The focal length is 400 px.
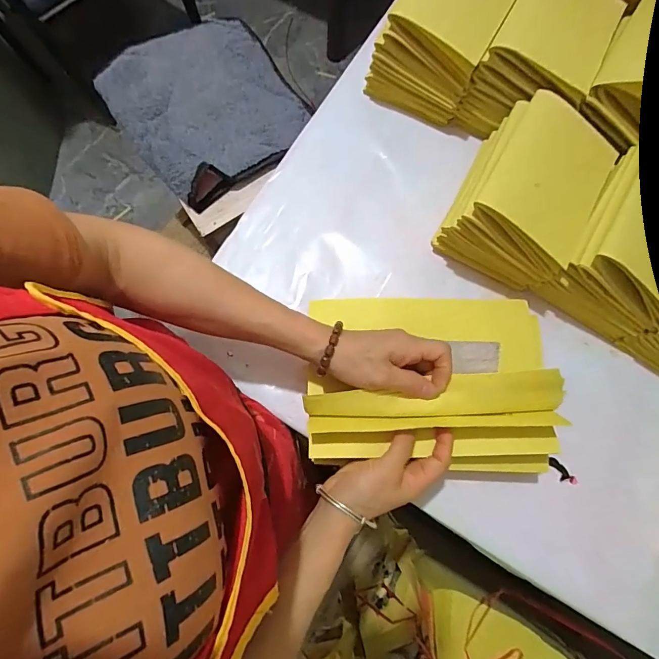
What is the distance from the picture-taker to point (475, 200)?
0.380 metres

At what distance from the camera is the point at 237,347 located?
46.2 centimetres

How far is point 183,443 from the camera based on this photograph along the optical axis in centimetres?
18.9

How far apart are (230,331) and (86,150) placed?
1.595m

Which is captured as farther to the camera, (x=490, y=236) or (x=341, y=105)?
(x=341, y=105)

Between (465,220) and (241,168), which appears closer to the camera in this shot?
(465,220)

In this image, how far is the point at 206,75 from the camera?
75.7 centimetres

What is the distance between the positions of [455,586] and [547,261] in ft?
1.884

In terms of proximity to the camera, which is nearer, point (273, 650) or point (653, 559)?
point (273, 650)

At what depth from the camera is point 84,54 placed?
1.561 metres

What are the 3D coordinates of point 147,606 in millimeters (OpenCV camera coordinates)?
(-69, 106, 153)

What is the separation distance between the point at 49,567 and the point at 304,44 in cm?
205.1

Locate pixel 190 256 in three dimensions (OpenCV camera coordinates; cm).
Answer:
(-11.7, -6.2, 33.7)

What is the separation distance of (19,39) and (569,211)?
1.946 metres

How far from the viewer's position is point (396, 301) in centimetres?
41.3

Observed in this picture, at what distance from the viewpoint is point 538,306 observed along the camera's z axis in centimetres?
47.0

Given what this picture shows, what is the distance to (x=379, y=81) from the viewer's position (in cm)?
50.7

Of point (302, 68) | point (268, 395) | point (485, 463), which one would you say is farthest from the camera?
point (302, 68)

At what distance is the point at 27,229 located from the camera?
9.32 inches

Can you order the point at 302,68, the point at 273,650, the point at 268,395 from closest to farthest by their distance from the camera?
the point at 273,650 → the point at 268,395 → the point at 302,68

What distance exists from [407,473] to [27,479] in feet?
0.903

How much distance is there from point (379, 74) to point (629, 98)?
27.3cm

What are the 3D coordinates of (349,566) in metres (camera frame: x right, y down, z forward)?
(0.059, 0.682, 1.149)
